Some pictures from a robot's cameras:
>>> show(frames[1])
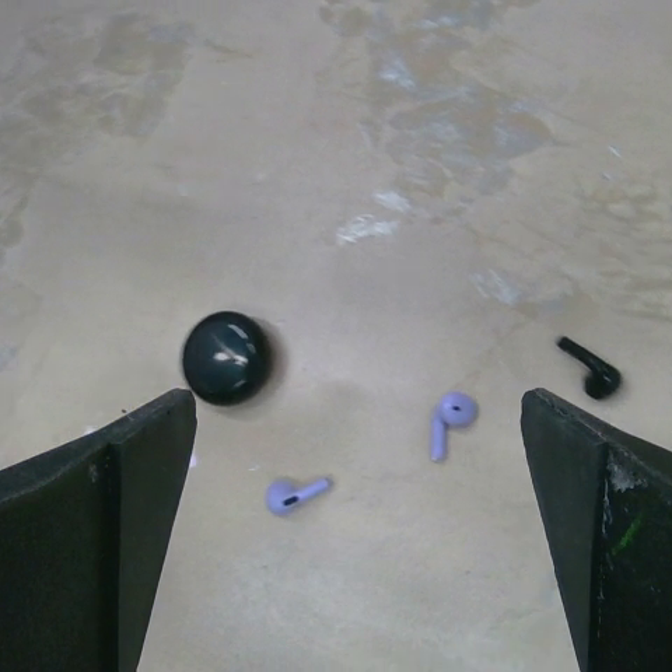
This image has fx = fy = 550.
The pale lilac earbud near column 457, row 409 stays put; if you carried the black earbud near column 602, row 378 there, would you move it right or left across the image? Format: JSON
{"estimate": "left"}
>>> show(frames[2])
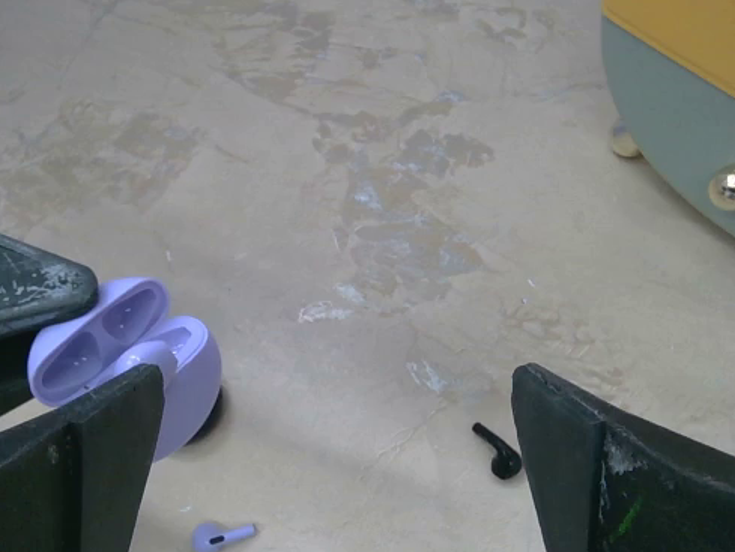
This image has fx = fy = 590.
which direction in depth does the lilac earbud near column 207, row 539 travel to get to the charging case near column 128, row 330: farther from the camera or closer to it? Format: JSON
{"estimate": "closer"}
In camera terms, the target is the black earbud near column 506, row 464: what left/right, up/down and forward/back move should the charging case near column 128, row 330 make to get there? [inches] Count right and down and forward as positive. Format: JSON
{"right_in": 5.8, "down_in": 2.8, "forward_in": 4.7}
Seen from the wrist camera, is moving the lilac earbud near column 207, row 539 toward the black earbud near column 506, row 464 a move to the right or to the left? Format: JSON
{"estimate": "right"}
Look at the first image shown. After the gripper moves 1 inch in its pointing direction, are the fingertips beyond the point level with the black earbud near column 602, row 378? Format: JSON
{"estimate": false}
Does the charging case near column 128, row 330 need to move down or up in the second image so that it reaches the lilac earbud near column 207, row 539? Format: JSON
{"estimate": "down"}
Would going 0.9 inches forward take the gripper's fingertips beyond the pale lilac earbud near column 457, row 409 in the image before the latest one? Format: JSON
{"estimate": false}
